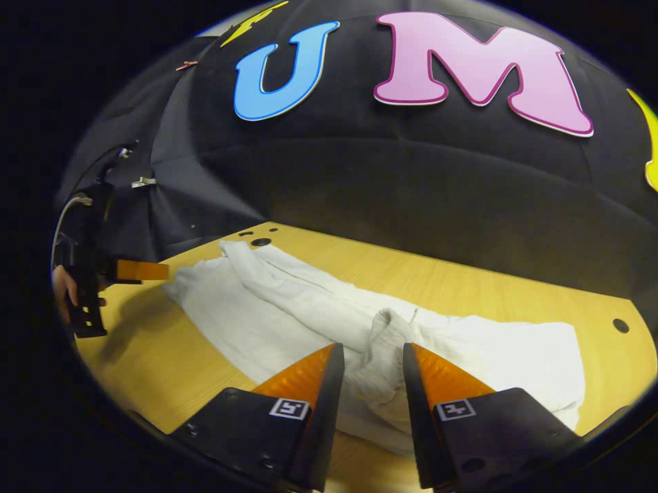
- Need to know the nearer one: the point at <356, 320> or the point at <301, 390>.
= point at <301, 390>
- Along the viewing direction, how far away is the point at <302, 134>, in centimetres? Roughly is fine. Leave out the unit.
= 43
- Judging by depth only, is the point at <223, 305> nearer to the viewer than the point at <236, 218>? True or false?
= true
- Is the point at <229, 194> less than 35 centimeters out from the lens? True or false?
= false
